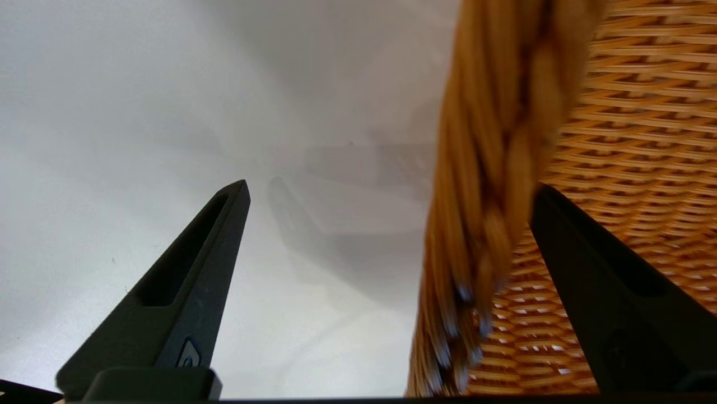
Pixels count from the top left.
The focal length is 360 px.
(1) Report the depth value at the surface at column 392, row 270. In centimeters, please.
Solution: 19.4 centimeters
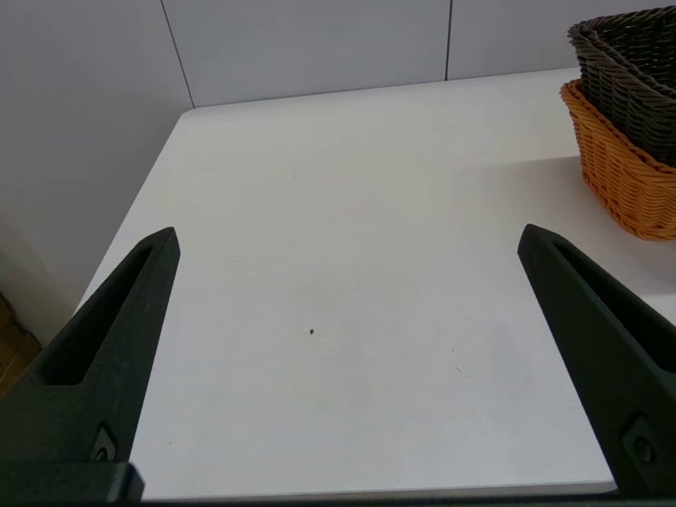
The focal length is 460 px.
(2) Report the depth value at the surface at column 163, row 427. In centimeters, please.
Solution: 31.2 centimeters
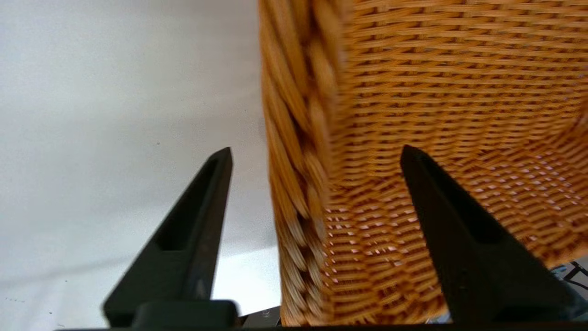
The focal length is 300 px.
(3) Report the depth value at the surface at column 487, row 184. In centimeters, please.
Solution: 21.2 centimeters
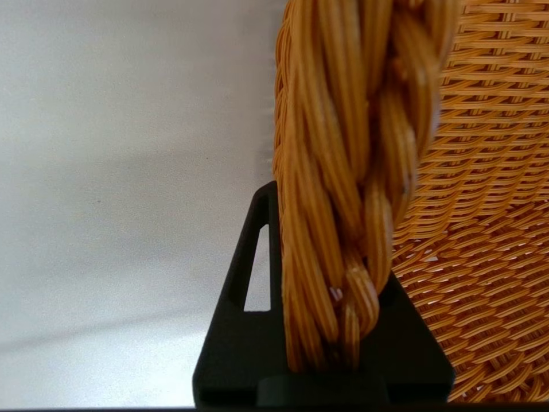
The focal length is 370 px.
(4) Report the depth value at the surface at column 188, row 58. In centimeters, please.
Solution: 12.5 centimeters
